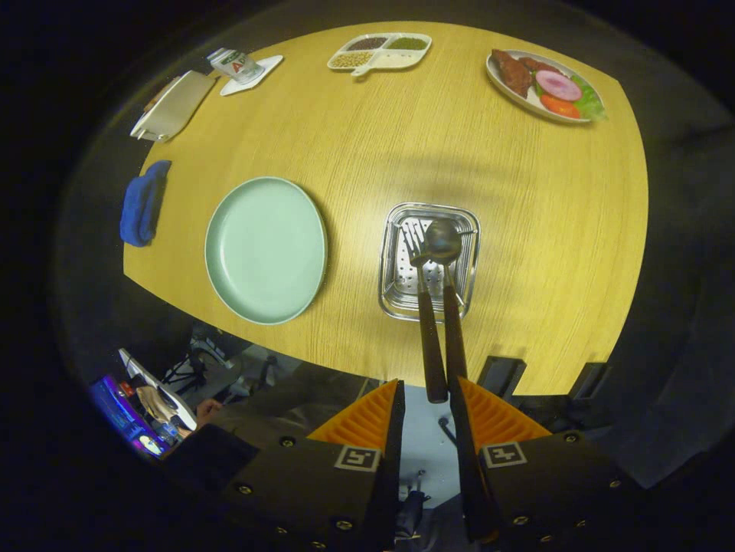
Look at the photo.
depth from camera for point (x=296, y=142)
Answer in millimeters. Answer: 314
The pale green plate at (x=266, y=249) — depth? Answer in millimeters. Answer: 341
distance the wooden table at (x=536, y=230) and the pale green plate at (x=266, y=249)
Answer in millimeters. Answer: 364
which one closer to camera, point (x=215, y=254) or the wooden table at (x=536, y=230)? Answer: wooden table at (x=536, y=230)
Depth to point (x=510, y=294), please. Answer in millimeters. Answer: 273
Tell me: point (x=547, y=389) or point (x=386, y=435), which is nearer the camera? Answer: point (x=386, y=435)
Checking: how far is point (x=341, y=158) from my camera right now? Answer in millimeters. Answer: 304
Camera distance of point (x=560, y=145)? Answer in millimeters. Answer: 227
